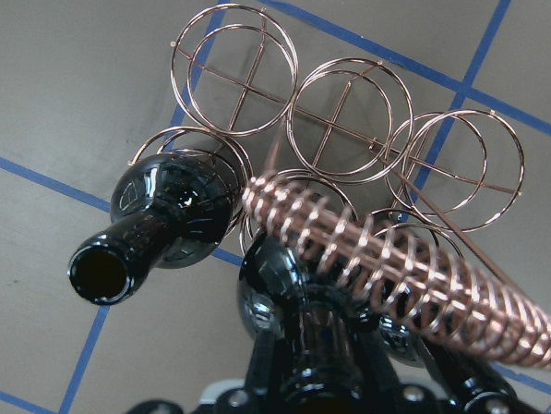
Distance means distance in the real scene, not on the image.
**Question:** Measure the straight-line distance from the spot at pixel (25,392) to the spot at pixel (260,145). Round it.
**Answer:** roughly 0.36 meters

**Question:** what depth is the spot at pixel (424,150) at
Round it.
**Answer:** Roughly 0.40 meters.

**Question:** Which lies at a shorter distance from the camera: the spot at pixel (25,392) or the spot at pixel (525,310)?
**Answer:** Should be the spot at pixel (525,310).

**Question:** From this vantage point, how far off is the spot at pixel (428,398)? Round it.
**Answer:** Its depth is about 0.11 meters.

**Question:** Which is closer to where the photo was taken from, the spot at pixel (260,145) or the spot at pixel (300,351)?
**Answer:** The spot at pixel (300,351), I think.

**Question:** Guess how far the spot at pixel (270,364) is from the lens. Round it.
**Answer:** 0.13 meters from the camera.

